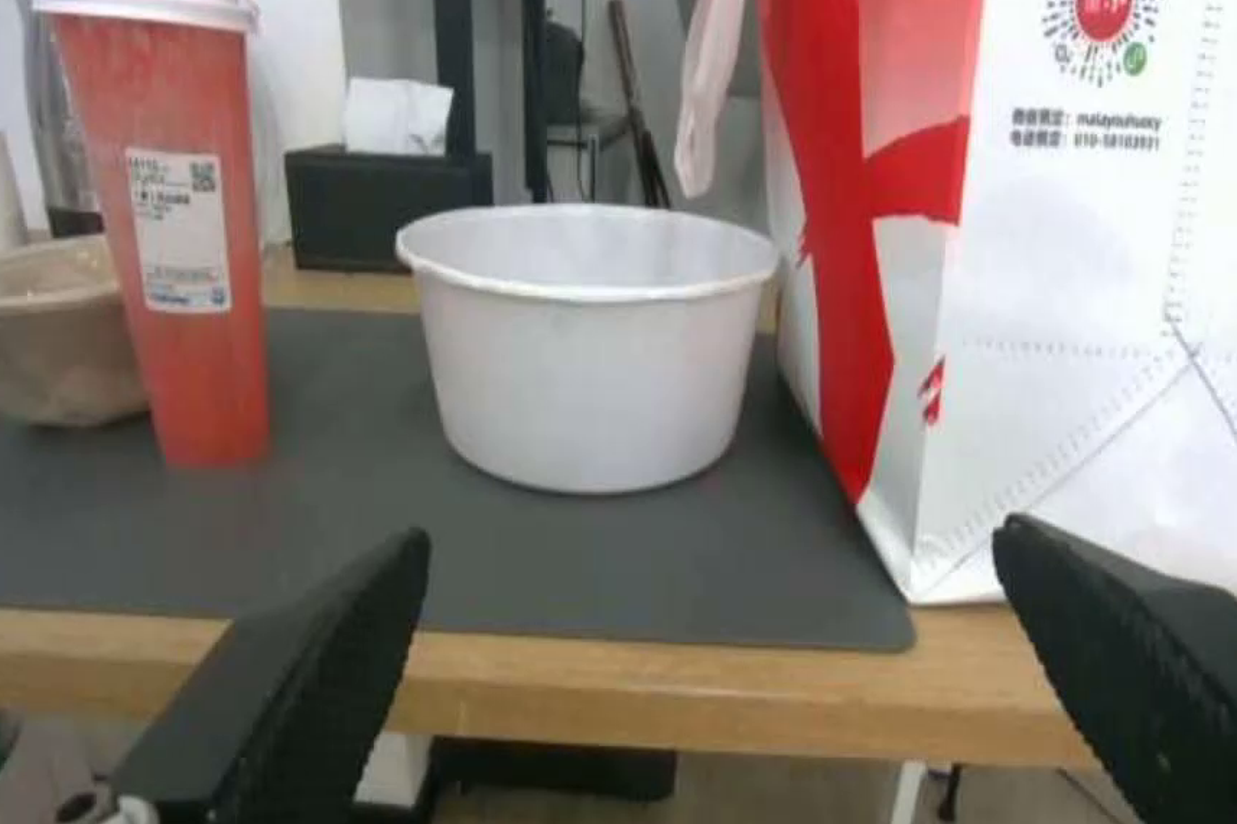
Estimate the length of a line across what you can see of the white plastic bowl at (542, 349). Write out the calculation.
Real span ≈ 18.6 cm
Opposite edges: (426, 349), (752, 349)
Apparent span = 752 − 426 = 326 px
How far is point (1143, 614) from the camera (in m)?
0.089
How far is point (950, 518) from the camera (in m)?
0.313
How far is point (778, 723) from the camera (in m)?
0.276
